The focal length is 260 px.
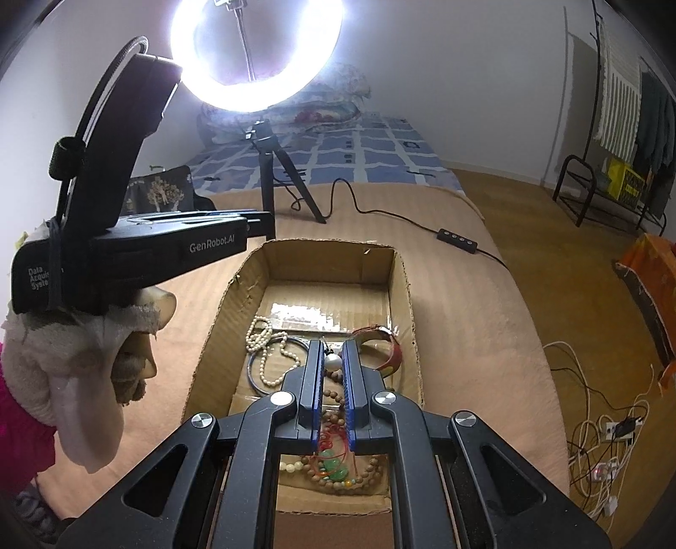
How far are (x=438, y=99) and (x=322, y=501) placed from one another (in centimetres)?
172.0

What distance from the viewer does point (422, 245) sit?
0.390m

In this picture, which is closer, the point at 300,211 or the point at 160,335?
the point at 160,335

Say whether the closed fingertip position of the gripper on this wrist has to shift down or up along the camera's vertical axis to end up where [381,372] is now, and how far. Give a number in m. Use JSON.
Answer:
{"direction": "down", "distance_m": 0.041}

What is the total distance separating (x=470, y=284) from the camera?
12.83 inches

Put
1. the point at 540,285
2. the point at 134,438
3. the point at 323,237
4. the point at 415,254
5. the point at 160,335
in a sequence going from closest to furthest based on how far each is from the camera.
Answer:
1. the point at 134,438
2. the point at 160,335
3. the point at 415,254
4. the point at 323,237
5. the point at 540,285

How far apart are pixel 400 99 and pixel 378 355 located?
4.941 ft

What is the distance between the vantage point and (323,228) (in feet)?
1.426

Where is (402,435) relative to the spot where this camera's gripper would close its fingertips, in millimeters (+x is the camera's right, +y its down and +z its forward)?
(17, 4, -72)

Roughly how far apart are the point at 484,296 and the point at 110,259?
375 mm

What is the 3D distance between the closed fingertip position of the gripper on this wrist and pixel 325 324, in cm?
15.5

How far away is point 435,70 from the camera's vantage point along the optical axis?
1028 millimetres

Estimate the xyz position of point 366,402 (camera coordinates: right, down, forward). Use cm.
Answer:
(1.1, 3.8, 7.6)

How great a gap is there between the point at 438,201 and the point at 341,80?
70.6cm

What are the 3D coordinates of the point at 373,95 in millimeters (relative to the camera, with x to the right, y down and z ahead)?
(235, -1058, 1197)

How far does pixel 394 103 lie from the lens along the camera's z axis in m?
1.218

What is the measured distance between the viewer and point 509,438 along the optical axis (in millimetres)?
178

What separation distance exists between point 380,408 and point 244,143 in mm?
1151

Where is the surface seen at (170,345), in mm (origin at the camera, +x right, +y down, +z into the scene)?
(-203, 81, 274)

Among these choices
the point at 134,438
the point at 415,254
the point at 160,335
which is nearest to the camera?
the point at 134,438

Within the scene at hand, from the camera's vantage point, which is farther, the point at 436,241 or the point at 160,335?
the point at 436,241

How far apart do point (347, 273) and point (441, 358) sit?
0.150m

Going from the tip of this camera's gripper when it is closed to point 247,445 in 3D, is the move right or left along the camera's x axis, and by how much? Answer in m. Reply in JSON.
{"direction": "left", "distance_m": 0.022}

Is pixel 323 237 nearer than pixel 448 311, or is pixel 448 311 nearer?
pixel 448 311

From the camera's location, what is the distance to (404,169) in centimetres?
64.6

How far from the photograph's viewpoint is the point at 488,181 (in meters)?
1.355

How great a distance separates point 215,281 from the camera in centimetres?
35.2
